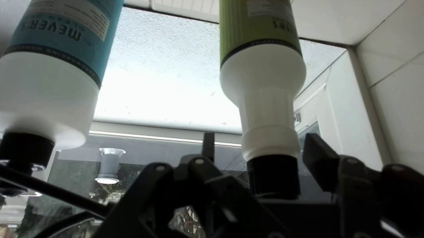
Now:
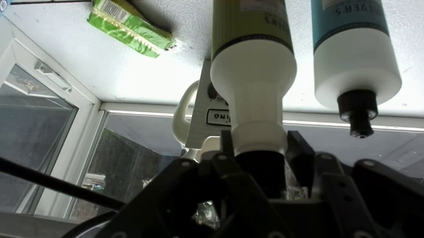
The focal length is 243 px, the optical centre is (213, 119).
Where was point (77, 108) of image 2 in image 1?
out of view
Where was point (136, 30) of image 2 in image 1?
out of view
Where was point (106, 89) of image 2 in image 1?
out of view
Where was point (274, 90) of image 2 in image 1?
moved
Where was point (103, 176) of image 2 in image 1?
out of view
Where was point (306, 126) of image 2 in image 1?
[142, 139]
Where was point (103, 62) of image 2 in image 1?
out of view
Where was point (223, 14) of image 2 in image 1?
moved
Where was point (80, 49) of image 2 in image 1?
out of view
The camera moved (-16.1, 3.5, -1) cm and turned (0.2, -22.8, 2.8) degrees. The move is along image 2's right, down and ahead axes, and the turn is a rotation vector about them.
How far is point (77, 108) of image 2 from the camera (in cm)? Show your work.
Match in image 1: out of view, so can't triangulate
Depth by eye ≈ 62.8 cm
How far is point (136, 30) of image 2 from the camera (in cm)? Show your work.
Match in image 1: out of view, so can't triangulate
Depth by eye ≈ 37.9 cm
